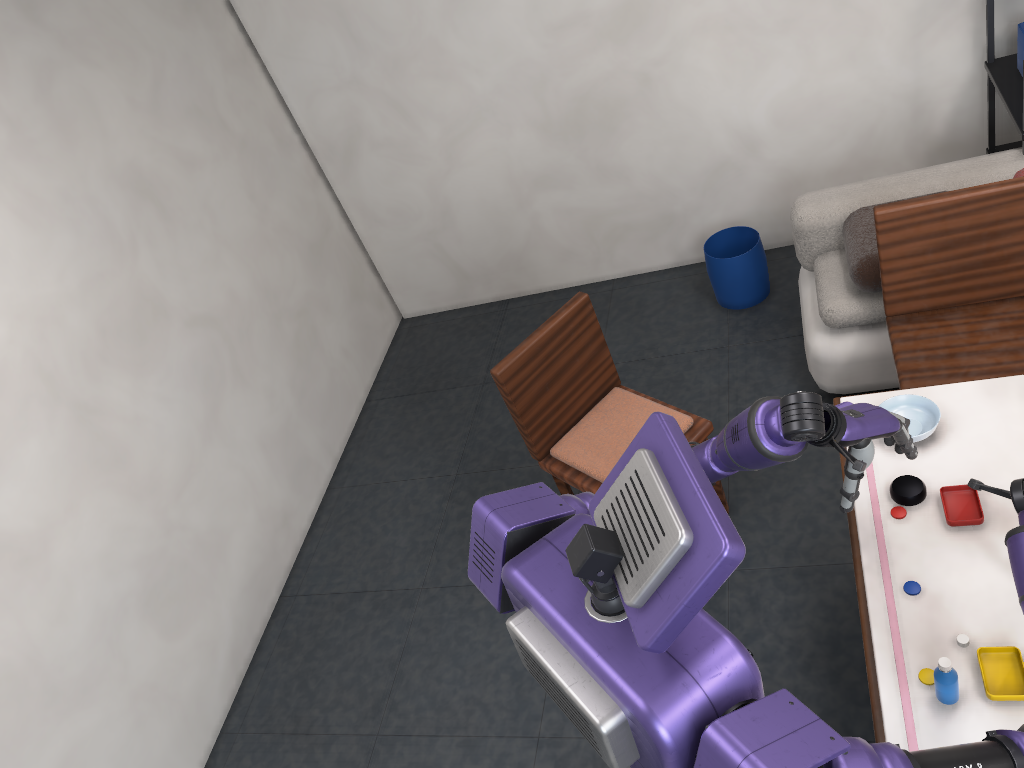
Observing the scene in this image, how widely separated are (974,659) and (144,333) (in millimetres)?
2884

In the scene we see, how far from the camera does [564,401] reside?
10.092ft

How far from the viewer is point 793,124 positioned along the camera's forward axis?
3910mm

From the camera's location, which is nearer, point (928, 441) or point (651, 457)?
point (651, 457)

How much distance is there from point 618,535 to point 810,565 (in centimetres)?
179.6

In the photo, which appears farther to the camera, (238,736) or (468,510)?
(468,510)

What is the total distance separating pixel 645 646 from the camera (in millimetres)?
1308

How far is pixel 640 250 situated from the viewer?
4.521 meters

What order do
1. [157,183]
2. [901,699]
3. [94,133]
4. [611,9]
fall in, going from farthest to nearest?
[611,9] > [157,183] > [94,133] > [901,699]

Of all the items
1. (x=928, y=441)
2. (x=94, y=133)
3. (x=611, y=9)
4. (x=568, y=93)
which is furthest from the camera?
(x=568, y=93)

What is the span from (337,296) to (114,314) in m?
1.520

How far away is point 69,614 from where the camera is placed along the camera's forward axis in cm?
278.5

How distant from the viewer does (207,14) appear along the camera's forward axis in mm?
3865

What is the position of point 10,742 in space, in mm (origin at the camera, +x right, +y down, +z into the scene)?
(-1490, 1065, 2541)

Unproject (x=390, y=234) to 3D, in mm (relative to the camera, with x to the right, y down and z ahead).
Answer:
(-674, -830, 4747)

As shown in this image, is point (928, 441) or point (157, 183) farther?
point (157, 183)

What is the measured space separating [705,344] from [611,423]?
114.1 cm

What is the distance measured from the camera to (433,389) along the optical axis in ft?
14.786

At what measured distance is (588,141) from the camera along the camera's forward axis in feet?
13.621

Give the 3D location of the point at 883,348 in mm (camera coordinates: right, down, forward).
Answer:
(1391, -133, 3203)

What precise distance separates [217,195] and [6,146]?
1.015 m

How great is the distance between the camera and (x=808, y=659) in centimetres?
270.5

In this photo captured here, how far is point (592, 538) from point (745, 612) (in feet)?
5.715
